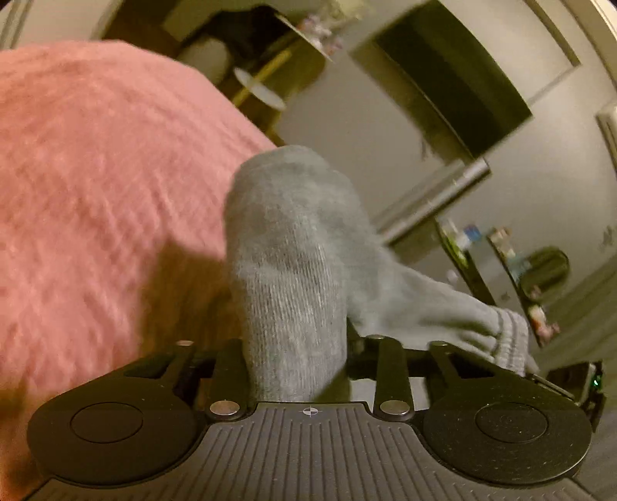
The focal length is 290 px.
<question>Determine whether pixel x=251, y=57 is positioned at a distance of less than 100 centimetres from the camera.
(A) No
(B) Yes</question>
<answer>A</answer>
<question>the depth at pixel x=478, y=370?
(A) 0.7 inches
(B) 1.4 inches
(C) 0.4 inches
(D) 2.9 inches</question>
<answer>D</answer>
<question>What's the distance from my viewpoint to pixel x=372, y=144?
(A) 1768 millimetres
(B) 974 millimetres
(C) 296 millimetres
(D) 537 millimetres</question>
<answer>A</answer>
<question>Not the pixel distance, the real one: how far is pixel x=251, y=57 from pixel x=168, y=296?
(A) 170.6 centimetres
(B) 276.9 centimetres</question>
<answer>A</answer>
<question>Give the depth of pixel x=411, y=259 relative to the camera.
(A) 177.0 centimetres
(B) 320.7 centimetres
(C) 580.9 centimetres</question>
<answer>A</answer>
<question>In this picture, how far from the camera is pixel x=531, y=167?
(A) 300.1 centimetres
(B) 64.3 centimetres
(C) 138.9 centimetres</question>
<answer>C</answer>
